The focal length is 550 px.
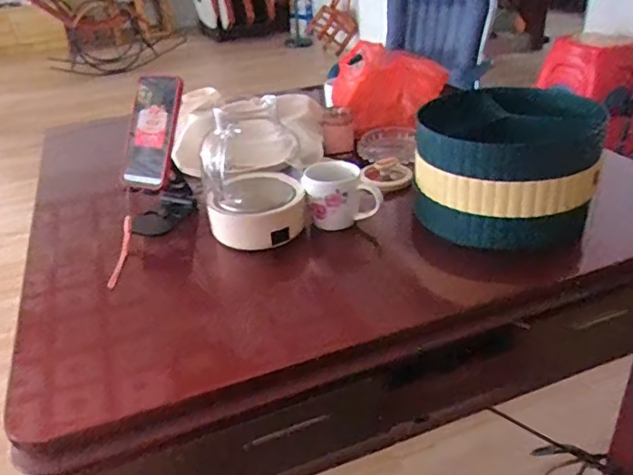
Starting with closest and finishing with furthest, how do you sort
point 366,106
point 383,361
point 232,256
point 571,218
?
point 383,361
point 571,218
point 232,256
point 366,106

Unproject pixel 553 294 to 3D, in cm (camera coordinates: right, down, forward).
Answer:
(27.8, 6.6, 64.4)

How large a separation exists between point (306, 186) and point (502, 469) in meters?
0.781

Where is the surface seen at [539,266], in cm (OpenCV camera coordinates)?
(29.0, 3.7, 71.5)

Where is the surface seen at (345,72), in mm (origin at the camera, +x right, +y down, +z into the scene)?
(60, -339, 1127)

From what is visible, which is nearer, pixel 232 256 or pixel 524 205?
pixel 524 205

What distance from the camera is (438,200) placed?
755 mm

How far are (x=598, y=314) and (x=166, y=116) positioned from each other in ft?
2.077

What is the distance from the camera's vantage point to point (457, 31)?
2.188 meters

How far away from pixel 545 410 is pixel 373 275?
2.958 ft

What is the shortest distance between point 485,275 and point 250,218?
0.328 metres

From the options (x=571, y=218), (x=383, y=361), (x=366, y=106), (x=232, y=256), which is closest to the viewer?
(x=383, y=361)

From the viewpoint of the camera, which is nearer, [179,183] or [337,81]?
[179,183]

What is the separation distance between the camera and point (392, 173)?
91.3 cm

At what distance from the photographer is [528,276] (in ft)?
2.394

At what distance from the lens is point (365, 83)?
1.049 m

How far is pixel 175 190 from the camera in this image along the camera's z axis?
0.860 m

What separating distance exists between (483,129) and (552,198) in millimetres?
185

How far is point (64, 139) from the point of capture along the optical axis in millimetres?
1134

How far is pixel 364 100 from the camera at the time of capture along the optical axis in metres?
1.076

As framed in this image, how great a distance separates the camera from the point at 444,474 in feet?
3.876

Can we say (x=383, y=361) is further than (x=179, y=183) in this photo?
No

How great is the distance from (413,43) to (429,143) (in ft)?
5.658
